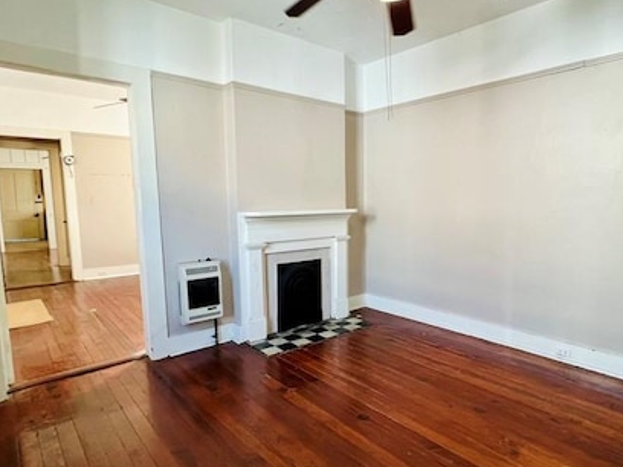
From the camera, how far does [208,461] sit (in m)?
1.98

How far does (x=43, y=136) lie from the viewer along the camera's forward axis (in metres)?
6.31

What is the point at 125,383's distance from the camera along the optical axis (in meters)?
2.89

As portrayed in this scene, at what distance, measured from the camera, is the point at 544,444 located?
1853 millimetres

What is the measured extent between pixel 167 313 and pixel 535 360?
117 inches

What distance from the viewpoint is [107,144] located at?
6758 millimetres

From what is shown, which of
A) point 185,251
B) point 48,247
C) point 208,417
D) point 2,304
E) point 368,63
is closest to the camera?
point 208,417

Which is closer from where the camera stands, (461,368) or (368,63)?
(461,368)

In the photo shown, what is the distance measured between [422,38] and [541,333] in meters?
2.82

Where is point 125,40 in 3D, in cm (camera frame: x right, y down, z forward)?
(-132, -142, 306)

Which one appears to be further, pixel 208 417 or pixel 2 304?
pixel 2 304

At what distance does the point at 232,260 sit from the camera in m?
3.61

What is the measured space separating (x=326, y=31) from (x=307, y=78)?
1.51 feet

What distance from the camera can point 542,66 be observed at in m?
2.71

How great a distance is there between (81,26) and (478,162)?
10.3 feet

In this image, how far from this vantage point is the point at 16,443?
7.48ft

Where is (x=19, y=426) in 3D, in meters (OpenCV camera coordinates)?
(-1.62, 1.10, 2.44)

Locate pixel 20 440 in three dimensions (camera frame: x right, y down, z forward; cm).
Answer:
(-152, 111, 230)

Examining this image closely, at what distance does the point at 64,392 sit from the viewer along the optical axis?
281 centimetres

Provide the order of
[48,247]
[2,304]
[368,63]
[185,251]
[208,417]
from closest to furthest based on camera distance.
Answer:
[208,417] < [2,304] < [185,251] < [368,63] < [48,247]

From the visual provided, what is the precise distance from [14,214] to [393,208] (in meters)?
11.1

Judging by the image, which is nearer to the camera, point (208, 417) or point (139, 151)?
point (208, 417)

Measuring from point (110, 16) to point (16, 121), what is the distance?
418 centimetres
